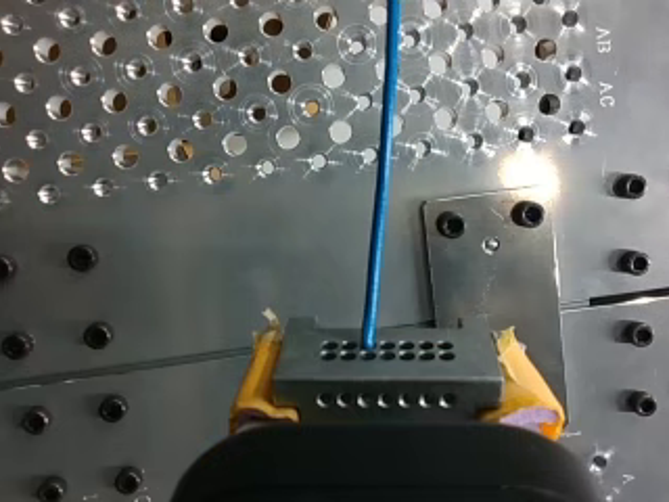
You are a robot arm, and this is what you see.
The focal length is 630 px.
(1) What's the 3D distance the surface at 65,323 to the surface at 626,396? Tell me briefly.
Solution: The 3D distance between the surface at 65,323 and the surface at 626,396 comes to 22.6 cm.
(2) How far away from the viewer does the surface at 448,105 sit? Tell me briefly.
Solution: The surface at 448,105 appears at a camera distance of 23.7 cm.
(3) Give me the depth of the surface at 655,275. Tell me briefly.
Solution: From where the picture was taken, the surface at 655,275 is about 24.8 cm away.
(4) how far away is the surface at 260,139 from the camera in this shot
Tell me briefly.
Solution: The surface at 260,139 lies at roughly 23.8 cm from the camera.
